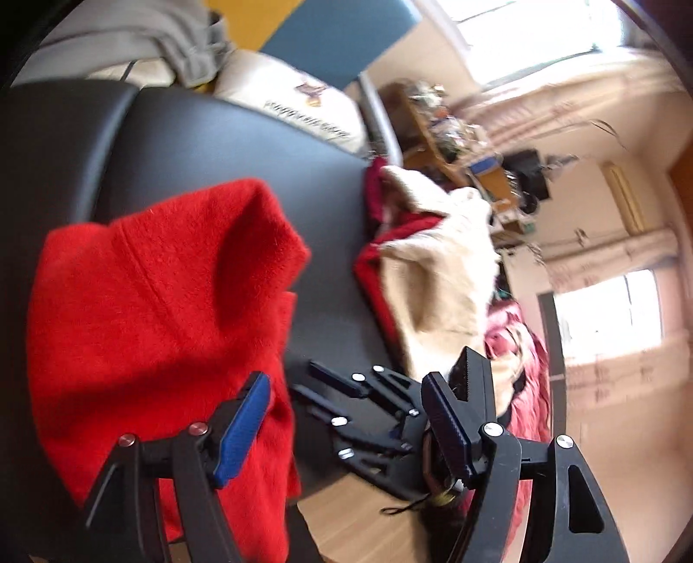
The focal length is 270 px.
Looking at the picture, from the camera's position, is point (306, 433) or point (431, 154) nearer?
point (306, 433)

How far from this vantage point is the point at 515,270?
8.270 ft

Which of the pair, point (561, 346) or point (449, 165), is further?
point (561, 346)

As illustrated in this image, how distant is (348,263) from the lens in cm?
42.0

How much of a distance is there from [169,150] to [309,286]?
26.0cm

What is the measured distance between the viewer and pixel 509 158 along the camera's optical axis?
175.9 centimetres

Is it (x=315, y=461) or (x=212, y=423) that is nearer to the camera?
(x=212, y=423)

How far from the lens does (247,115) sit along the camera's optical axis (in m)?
0.326

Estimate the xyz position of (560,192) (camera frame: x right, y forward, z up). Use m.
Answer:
(2.240, 1.916, 1.161)

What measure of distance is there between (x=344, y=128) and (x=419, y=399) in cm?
75.8

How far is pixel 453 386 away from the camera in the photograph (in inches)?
7.30

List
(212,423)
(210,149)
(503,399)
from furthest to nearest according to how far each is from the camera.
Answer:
1. (503,399)
2. (210,149)
3. (212,423)

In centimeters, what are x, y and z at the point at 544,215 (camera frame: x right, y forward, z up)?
(214.4, 216.6, 94.5)

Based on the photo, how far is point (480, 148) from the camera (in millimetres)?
1205

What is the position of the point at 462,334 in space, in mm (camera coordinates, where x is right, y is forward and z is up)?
(250, 526, -65)

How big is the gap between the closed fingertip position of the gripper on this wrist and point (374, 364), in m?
0.287

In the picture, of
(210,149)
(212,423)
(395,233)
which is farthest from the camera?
(395,233)

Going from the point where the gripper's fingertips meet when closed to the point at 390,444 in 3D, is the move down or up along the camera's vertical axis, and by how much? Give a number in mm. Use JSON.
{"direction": "down", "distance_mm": 77}

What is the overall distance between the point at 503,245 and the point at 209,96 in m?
3.091

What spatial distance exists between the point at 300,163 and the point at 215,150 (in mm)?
153

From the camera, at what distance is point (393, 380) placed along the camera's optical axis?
0.253 meters

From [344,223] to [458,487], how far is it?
1.325 feet

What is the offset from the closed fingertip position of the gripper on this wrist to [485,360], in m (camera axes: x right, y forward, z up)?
(0.111, 0.056, -0.010)

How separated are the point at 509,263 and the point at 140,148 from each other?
309.6 cm

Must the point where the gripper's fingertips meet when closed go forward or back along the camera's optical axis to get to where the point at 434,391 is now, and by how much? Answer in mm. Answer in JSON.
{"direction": "back", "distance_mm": 32}

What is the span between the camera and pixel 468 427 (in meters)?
0.075

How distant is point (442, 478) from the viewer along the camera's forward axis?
0.546 ft
